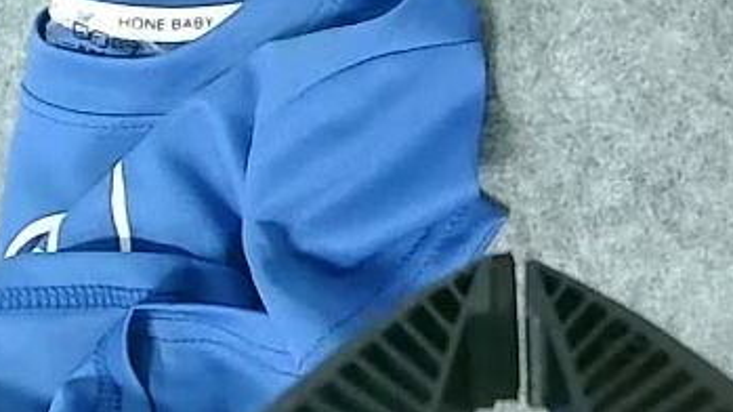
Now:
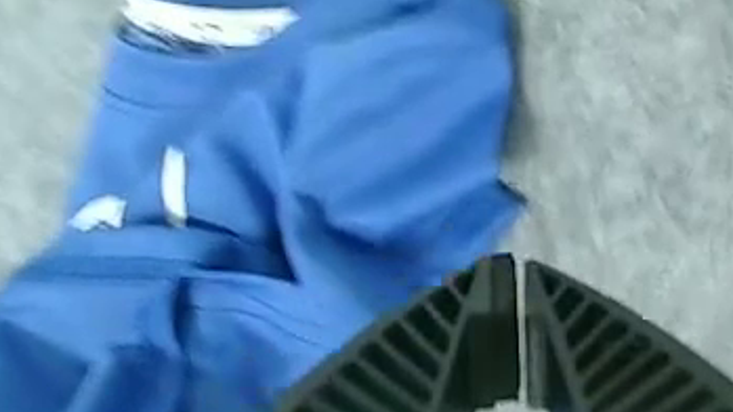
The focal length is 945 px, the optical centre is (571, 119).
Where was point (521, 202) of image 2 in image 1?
[503, 212]
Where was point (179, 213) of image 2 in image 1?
[127, 233]
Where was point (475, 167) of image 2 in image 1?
[451, 176]
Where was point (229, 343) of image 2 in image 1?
[197, 376]
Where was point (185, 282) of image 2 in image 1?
[142, 313]
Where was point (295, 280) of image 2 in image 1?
[263, 311]
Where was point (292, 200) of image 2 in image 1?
[254, 226]
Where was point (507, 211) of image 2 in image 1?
[487, 222]
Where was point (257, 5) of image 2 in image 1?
[199, 3]
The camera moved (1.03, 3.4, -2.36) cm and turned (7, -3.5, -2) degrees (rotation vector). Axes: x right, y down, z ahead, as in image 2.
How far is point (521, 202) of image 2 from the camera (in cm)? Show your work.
Same point in image 1: (503, 212)
Lens distortion: small
Without the rotation = (503, 212) rotated by (-7, 3.5, 2) degrees = (555, 329)
Parallax in y = 329 − 202 = 127 px
Pixels from centre = 329 − 119 = 210 px
Depth = (focal length × move down − pixels from centre × move ahead) ÷ parallax = (945 × 3.4 − 210 × (-2.36)) ÷ 127 = (3213 − (-495.6)) ÷ 127 = 3708.6 ÷ 127 = 29.2 cm
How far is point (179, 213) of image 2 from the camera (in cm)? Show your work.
Same point in image 1: (127, 233)
Lens distortion: small
Without the rotation = (127, 233) rotated by (-7, 3.5, 2) degrees = (181, 333)
Parallax in y = 333 − 213 = 120 px
Pixels from centre = 333 − 119 = 214 px
Depth = (focal length × move down − pixels from centre × move ahead) ÷ parallax = (945 × 3.4 − 214 × (-2.36)) ÷ 120 = (3213 − (-505.04)) ÷ 120 = 3718.04 ÷ 120 = 31.0 cm
